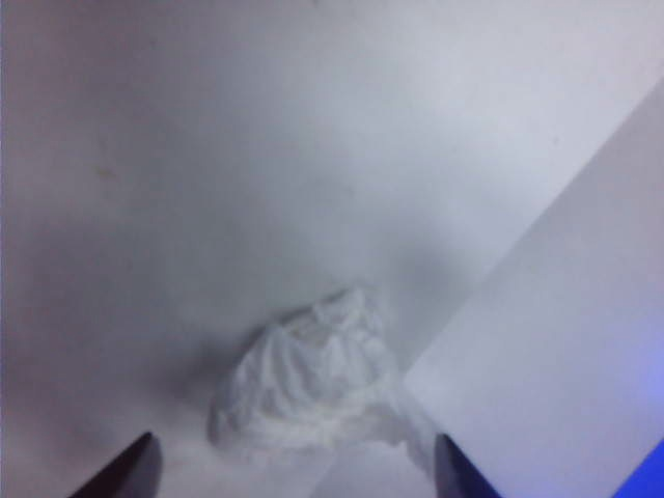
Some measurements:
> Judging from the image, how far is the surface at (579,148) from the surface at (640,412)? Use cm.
14.1 cm
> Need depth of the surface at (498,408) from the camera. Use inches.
7.7 in
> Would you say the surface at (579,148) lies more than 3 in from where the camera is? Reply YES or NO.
YES
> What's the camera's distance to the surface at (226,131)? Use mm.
118 mm
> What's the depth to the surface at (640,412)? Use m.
0.207 m
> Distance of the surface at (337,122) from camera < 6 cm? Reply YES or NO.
NO
